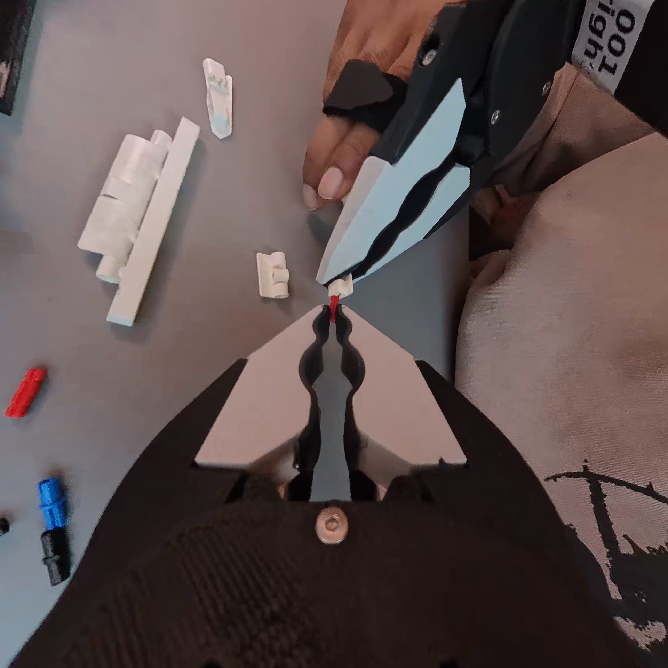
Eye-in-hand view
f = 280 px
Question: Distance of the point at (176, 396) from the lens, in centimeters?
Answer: I'd estimate 11.9 cm.

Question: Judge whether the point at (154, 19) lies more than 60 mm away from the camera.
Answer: yes

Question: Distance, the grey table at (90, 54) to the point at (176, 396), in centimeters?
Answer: Roughly 15.0 cm in a straight line.

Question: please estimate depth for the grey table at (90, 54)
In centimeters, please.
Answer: 11.9 cm from the camera.

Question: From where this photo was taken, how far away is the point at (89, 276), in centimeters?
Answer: Around 10.8 cm.

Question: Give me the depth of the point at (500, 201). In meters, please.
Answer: It's roughly 0.341 m from the lens.

